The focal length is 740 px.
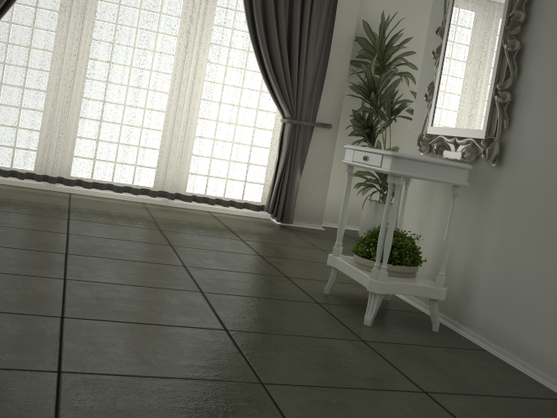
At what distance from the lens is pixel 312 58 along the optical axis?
6.40 m

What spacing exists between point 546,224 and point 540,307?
1.12 ft

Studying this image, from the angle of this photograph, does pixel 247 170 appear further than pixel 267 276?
Yes

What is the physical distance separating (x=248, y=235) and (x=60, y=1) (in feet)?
7.99

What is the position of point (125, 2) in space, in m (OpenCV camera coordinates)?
(-1.25, -1.69, 6.09)

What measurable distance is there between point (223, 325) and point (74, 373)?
868mm

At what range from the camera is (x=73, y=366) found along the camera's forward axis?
2306mm

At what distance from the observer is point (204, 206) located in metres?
6.83

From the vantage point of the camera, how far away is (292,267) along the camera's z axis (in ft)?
15.2

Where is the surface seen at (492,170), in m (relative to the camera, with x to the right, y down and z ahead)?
(1.02, -0.18, 3.47)

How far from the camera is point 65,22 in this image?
19.7 ft

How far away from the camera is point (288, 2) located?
6321mm

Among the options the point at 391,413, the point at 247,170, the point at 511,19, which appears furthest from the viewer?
the point at 247,170

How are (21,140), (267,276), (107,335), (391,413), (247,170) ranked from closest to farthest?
1. (391,413)
2. (107,335)
3. (267,276)
4. (21,140)
5. (247,170)

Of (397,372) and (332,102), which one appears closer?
(397,372)

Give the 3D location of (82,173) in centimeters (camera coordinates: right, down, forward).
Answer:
(-162, -30, 628)

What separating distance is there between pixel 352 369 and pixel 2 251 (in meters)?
1.98

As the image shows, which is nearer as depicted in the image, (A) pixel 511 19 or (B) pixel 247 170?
(A) pixel 511 19

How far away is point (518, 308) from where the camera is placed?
10.3 feet

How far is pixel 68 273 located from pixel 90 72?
118 inches

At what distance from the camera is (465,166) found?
3.39 meters

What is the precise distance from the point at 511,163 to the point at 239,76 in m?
3.51

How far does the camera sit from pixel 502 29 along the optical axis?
3406 millimetres
